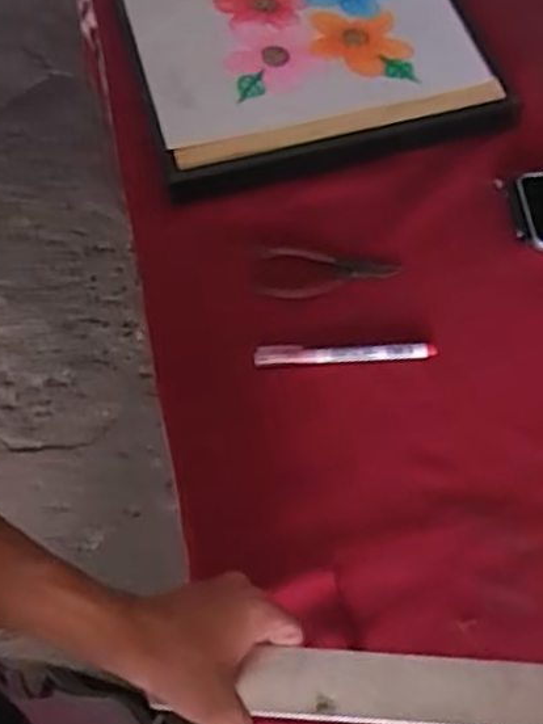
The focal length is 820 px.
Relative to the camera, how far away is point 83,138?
1749 millimetres

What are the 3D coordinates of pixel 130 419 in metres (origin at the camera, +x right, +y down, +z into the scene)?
(-0.249, 0.097, 1.480)

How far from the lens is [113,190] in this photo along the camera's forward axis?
1.664 meters

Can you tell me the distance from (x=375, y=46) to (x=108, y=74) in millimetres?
263

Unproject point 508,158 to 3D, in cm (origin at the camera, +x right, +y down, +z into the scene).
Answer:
(21.2, -18.3, 70.8)

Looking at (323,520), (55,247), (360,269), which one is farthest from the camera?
(55,247)

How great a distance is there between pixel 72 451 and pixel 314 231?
912 mm

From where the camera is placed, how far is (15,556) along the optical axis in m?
0.447

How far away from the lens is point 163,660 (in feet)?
1.574

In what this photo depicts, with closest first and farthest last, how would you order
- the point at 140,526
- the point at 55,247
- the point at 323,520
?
the point at 323,520 → the point at 140,526 → the point at 55,247

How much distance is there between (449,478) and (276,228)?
0.243m

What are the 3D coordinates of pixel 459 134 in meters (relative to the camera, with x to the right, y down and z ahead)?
(0.172, -0.207, 0.720)

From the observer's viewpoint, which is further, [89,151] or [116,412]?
[89,151]

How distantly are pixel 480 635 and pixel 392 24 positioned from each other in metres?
0.547

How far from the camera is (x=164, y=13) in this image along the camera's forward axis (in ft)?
2.471

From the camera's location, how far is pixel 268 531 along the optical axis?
0.576m

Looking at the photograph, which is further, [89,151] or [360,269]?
[89,151]

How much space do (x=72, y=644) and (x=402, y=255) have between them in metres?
0.384

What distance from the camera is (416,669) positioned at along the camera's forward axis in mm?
517

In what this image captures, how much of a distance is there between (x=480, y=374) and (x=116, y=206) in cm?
118.0

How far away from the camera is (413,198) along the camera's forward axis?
696 millimetres

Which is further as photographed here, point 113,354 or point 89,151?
point 89,151

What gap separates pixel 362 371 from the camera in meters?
0.635
